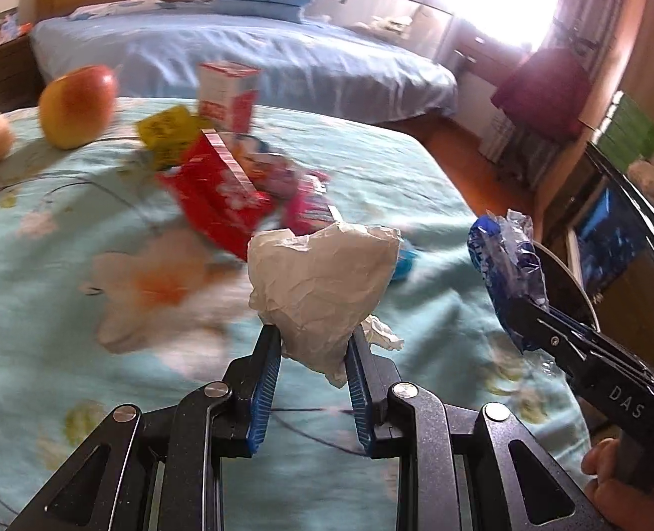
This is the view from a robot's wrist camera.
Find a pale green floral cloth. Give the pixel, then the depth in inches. 73,236, 6.2 inches
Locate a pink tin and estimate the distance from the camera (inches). No pink tin in view, so I can't say.
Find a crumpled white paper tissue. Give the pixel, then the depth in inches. 324,281, 4.0 inches
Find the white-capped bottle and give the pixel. I can't spot any white-capped bottle.
